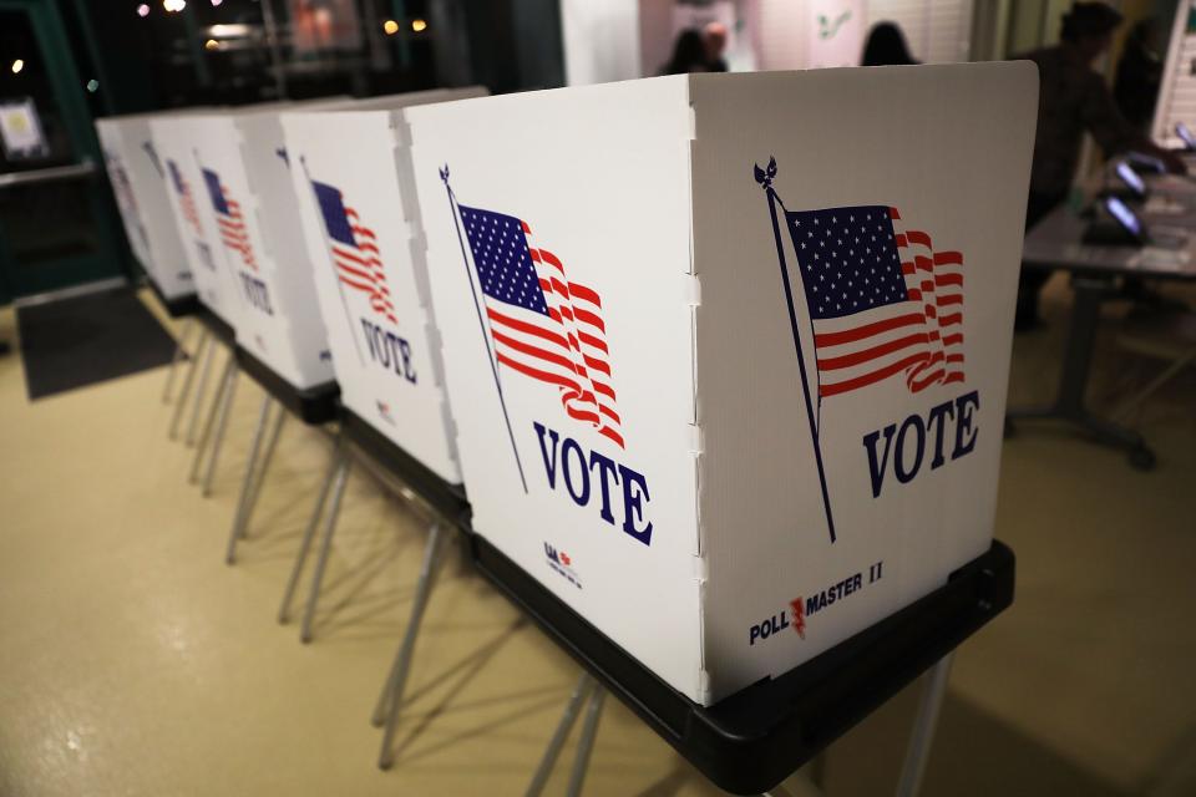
So how far away from us is the folding metal leg at 406,651 in this picture?
2.05 m
